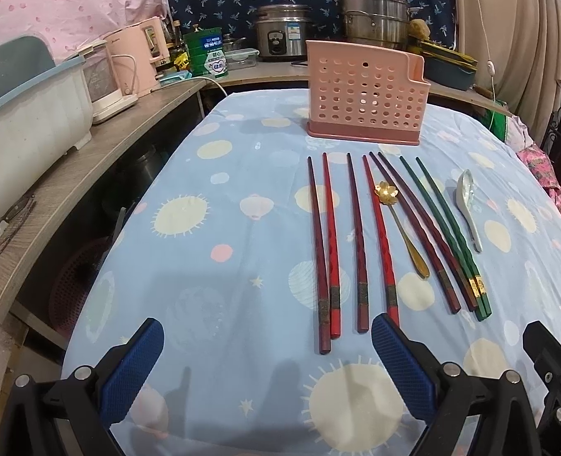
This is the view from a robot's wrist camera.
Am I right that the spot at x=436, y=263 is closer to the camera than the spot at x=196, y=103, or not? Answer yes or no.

yes

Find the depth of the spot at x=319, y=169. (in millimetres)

303 mm

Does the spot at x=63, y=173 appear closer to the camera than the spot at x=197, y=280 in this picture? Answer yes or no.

no

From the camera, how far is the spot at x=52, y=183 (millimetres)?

279 mm

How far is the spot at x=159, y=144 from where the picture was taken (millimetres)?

661 mm

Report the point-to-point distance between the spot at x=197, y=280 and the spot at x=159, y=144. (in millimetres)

615 mm

